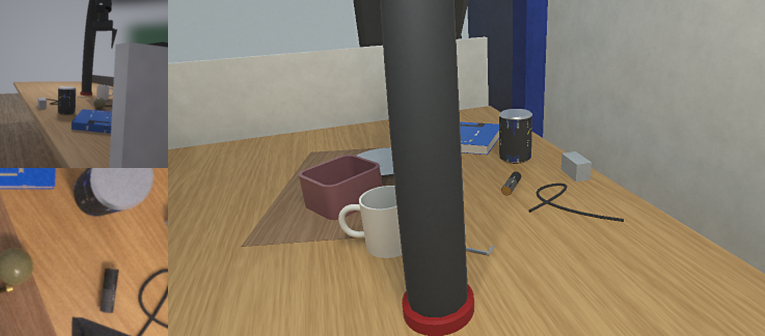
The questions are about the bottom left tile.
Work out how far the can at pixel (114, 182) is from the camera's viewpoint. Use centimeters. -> 33.2 centimeters, roughly.
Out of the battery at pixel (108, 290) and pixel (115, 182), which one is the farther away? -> Probably the battery at pixel (108, 290).
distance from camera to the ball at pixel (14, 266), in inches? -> It's 14.2 inches away.
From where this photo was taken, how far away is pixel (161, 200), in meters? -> 0.466 meters or so.
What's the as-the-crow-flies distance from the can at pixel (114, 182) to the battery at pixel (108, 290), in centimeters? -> Around 17.5 centimeters.
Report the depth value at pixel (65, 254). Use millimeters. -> Its depth is about 436 millimeters.
